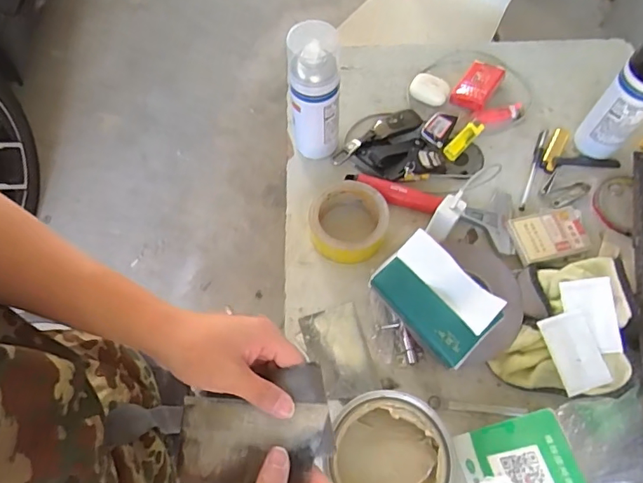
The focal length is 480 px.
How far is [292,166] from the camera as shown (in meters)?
0.718

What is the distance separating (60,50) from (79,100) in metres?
0.235

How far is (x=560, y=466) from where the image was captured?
0.434 metres

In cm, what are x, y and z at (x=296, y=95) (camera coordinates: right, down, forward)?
(-3.2, -18.5, 61.3)

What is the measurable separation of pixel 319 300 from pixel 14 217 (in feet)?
1.198

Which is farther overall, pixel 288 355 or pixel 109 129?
pixel 109 129

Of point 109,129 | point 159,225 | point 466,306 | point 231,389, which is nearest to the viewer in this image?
point 231,389

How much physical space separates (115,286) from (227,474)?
7.15 inches

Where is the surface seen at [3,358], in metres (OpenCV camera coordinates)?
(-0.189, 0.069, 0.288)

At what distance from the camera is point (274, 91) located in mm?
1652

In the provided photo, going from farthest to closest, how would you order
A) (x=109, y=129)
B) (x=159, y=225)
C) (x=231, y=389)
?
(x=109, y=129) > (x=159, y=225) > (x=231, y=389)

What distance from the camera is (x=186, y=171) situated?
5.085 feet

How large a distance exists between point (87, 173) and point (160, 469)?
4.237ft

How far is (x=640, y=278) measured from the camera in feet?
1.923

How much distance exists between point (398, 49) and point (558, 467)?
648mm

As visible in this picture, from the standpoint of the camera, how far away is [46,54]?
5.678 feet

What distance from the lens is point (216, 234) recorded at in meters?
1.483

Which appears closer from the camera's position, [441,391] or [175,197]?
[441,391]

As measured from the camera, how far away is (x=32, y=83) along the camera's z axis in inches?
67.03

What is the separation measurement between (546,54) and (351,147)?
38.3cm

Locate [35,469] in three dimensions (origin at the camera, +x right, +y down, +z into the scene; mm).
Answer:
(-178, 142, 302)

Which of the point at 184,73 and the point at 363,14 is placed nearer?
the point at 363,14

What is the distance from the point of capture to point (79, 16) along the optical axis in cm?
181.4
